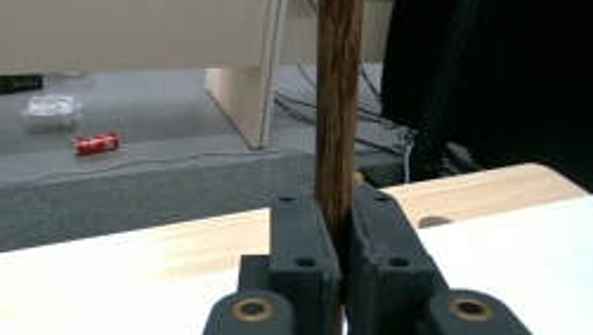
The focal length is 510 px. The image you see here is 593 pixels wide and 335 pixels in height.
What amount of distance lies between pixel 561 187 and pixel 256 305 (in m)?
0.672

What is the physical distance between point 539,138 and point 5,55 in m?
1.492

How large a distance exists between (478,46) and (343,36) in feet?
5.056

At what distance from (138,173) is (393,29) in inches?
37.49

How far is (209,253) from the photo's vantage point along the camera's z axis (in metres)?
0.450

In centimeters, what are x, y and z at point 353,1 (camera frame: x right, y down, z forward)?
(1.0, -2.8, 8.9)

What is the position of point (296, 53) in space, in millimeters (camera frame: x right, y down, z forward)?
(-1, -395, 1800)

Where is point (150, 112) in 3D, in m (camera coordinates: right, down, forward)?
(-0.595, -0.223, 2.082)

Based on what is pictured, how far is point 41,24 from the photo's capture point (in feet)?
4.551

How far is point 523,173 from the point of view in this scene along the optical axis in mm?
671

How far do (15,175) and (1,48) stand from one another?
0.411 meters

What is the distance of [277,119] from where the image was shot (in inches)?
85.79

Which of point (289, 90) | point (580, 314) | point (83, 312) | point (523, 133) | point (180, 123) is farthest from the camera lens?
point (289, 90)

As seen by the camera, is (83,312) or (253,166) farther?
(253,166)

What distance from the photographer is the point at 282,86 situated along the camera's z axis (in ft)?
8.174

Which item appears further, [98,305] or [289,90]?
[289,90]

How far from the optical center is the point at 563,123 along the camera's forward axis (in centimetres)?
137.4

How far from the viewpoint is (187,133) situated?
1.978 meters

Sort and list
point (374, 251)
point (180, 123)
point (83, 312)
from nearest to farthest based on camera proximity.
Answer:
point (374, 251) → point (83, 312) → point (180, 123)

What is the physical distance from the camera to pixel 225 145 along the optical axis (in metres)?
1.948

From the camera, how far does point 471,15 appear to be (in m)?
1.450

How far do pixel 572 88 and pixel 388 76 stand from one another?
1.950ft

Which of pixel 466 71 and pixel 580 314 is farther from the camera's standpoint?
pixel 466 71
